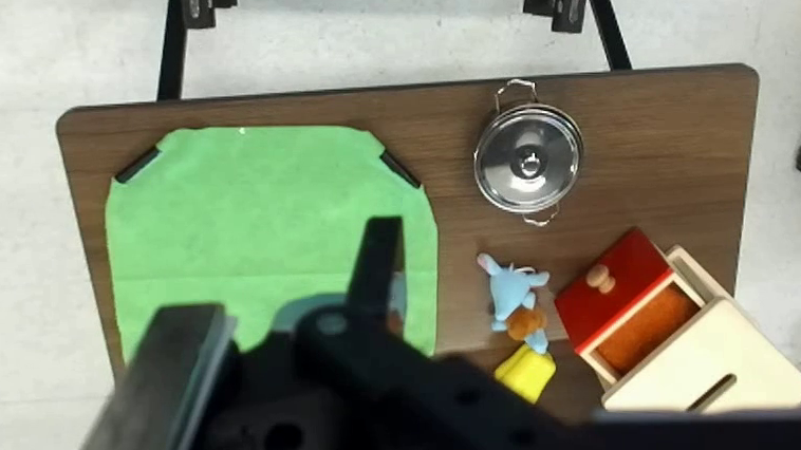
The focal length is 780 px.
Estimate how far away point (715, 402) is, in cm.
69.4
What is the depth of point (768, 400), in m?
0.701
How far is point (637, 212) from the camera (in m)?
0.746
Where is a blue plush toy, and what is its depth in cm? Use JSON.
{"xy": [513, 283], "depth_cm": 72.1}
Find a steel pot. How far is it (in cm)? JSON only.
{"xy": [532, 148], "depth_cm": 66.9}
